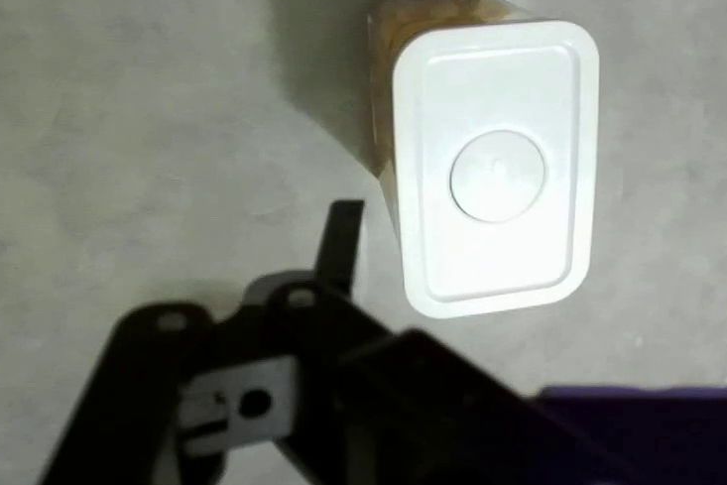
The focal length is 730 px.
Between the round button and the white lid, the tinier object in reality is the round button.
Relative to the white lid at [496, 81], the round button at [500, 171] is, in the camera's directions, 0.00 metres right, 0.04 metres down and 0.02 metres forward.
